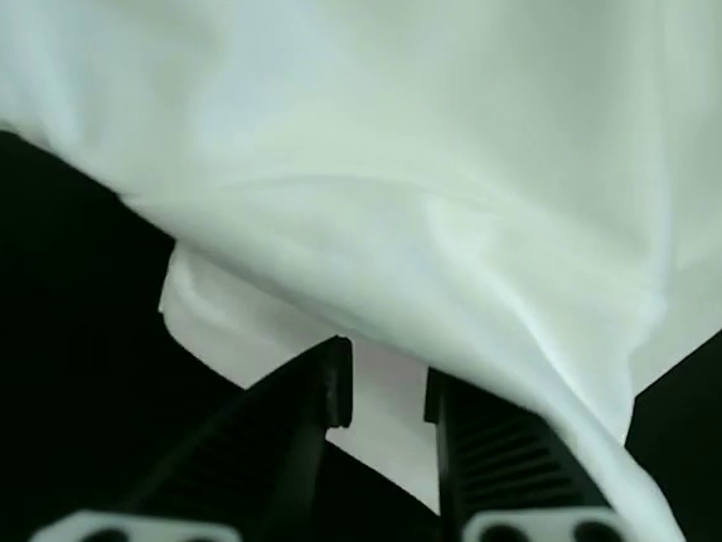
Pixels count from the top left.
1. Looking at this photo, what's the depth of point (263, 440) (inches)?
Roughly 4.3 inches.
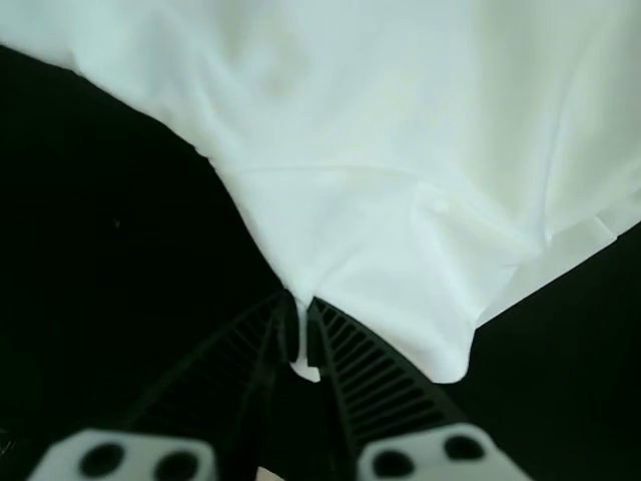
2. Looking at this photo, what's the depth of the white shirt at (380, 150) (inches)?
Roughly 6.4 inches.
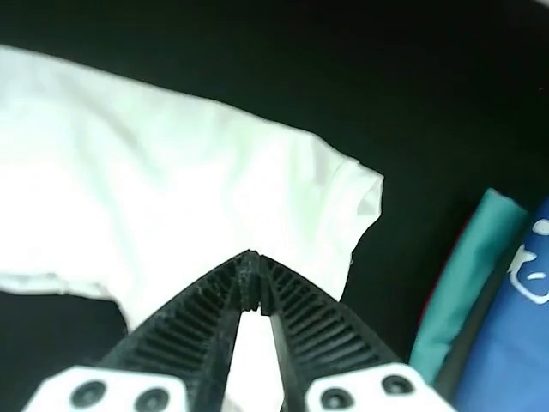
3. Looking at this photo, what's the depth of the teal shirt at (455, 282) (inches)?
Roughly 10.7 inches.
